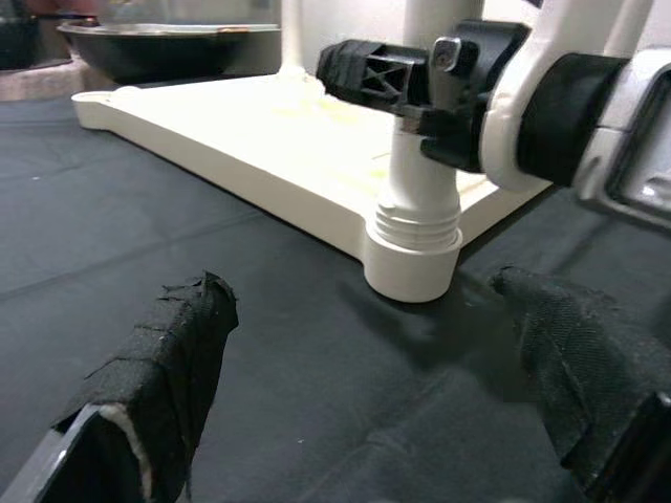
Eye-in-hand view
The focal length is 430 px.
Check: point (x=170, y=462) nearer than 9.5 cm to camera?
yes
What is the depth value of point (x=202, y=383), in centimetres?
8.2 cm
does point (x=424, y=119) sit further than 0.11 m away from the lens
yes
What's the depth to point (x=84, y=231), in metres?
0.309 m
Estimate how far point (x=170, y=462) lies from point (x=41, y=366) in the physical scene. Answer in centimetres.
17.5 cm
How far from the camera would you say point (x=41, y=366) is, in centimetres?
20.1 cm
